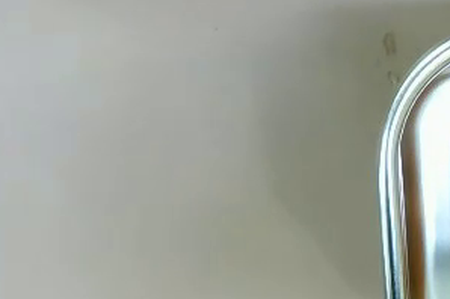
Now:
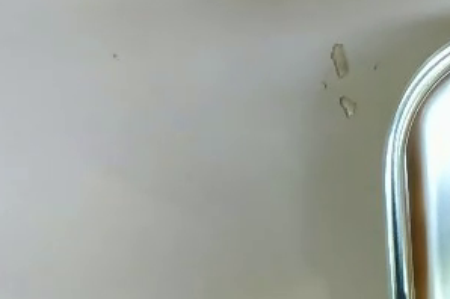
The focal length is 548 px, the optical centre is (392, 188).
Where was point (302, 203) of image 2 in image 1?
[355, 150]
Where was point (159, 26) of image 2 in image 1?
[252, 9]
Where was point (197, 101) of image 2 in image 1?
[279, 69]
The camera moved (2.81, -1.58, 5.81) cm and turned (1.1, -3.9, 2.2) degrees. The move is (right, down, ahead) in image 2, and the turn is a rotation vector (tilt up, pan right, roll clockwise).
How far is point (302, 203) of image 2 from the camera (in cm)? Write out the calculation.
Match in image 1: (355, 150)
Lens distortion: small
Corrected for the turn = (355, 150) rotated by (-1.1, 3.9, -2.2) degrees = (391, 161)
Parallax in x = 391 − 302 = 89 px
Pixels from centre = 391 − 392 = -1 px
Depth = (focal length × move right − pixels from centre × move ahead) / parallax = (548 × 2.81 − (-1) × 5.81) / 89 = (1539.88 − (-5.81)) / 89 = 1545.69 / 89 = 17.4 cm
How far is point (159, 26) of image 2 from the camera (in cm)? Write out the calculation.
Match in image 1: (252, 9)
Lens distortion: too large to triangulate
Depth ≈ 15.5 cm
